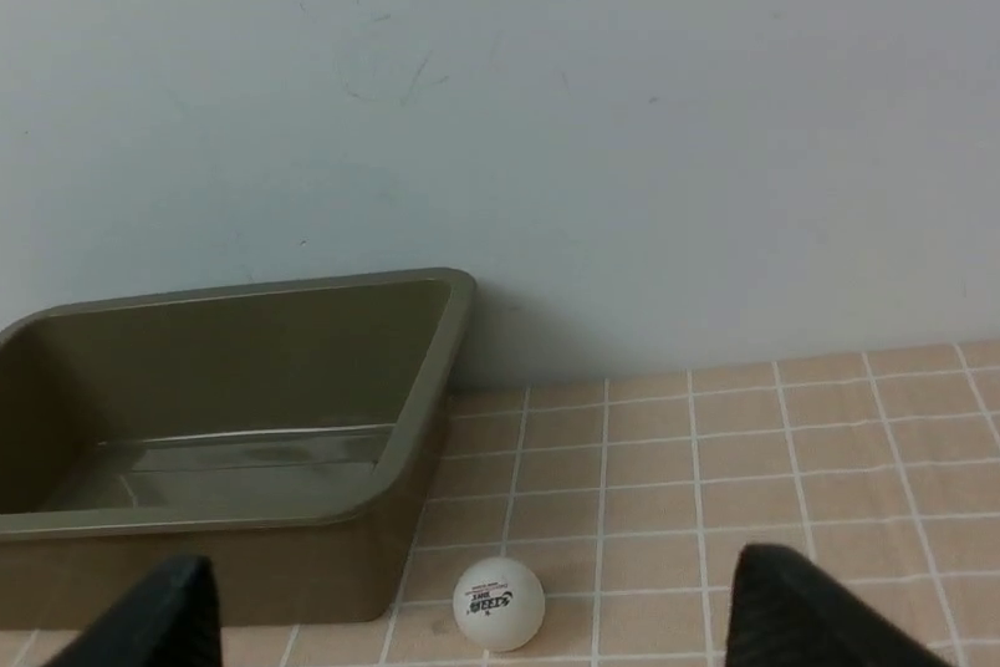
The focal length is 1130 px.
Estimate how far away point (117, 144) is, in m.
0.66
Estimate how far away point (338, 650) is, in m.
0.53
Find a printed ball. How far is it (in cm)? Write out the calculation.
Position in the image: (498, 605)
Edges: (498, 556), (498, 652)
Size in the image = 652 - 556 = 96 px
True size ≈ 4.1 cm
Depth = focal length × true size / size in the image = 1130 × 4.1 / 96 = 48.3 cm
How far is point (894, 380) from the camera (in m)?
0.62
